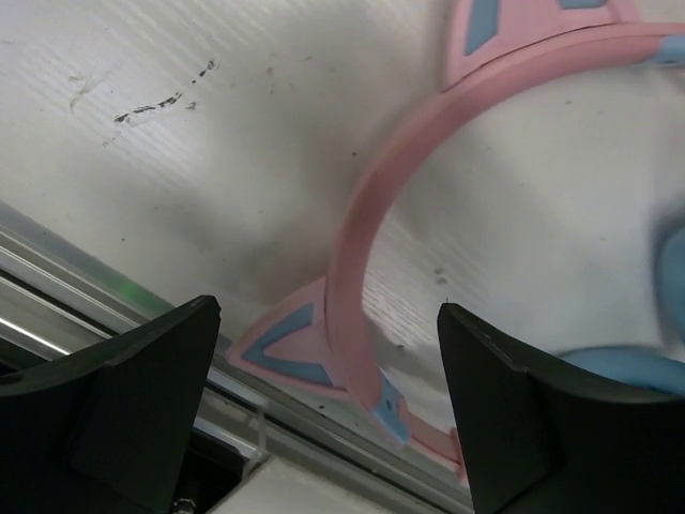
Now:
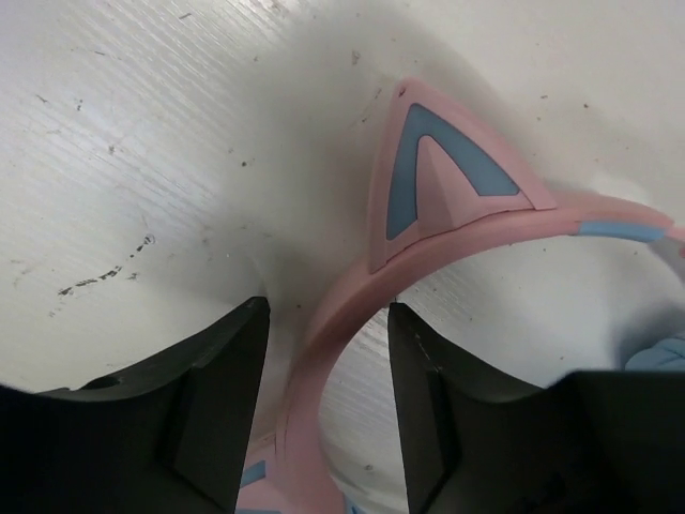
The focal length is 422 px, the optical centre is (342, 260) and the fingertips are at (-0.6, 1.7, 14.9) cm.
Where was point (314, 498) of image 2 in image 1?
[355, 359]
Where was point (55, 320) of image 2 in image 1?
[107, 151]
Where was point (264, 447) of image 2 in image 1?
[314, 289]
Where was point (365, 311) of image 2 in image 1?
[430, 139]
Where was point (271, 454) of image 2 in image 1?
[319, 300]
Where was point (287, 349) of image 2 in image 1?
[335, 204]
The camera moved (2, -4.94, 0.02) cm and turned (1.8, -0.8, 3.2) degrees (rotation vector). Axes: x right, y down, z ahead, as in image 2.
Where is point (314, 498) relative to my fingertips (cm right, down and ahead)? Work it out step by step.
Same point in image 1: (355, 359)
Lens distortion: small
Corrected for the turn = (355, 359) rotated by (-1.8, 0.8, -3.2) degrees = (367, 372)
Disparity in y = 372 - 498 = -126 px
Pixels from centre = 372 - 260 = 112 px
Depth = (focal length * move down - pixels from centre * move ahead) / disparity = (422 * (-4.94) - 112 * 0.02) / (-126) = (-2084.68 - 2.24) / (-126) = -2086.92 / (-126) = 16.6 cm
Right of the camera = (x - centre x) * depth / focal length = (314 - 342) * 16.6 / 422 = -1.1 cm
Down from the camera = (y - centre y) * depth / focal length = (498 - 260) * 16.6 / 422 = 9.4 cm
From the fingertips = (right, down, depth) - fingertips = (-1.1, 9.4, 16.6) - (-0.6, 1.7, 14.9) = (-0.5, 7.7, 1.7) cm
Is that point where the fingertips would close? no
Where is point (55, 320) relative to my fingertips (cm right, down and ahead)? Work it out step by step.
Same point in image 1: (107, 151)
Lens distortion: small
Corrected for the turn = (107, 151) rotated by (-1.8, 0.8, -3.2) degrees = (111, 179)
Disparity in y = 179 - 320 = -141 px
Pixels from centre = 179 - 260 = -81 px
Depth = (focal length * move down - pixels from centre * move ahead) / disparity = (422 * (-4.94) - (-81) * 0.02) / (-141) = (-2084.68 - (-1.62)) / (-141) = -2083.06 / (-141) = 14.8 cm
Right of the camera = (x - centre x) * depth / focal length = (55 - 342) * 14.8 / 422 = -10.1 cm
Down from the camera = (y - centre y) * depth / focal length = (320 - 260) * 14.8 / 422 = 2.1 cm
From the fingertips = (right, down, depth) - fingertips = (-10.1, 2.1, 14.8) - (-0.6, 1.7, 14.9) = (-9.5, 0.4, -0.1) cm
Is that point where the fingertips would close? no
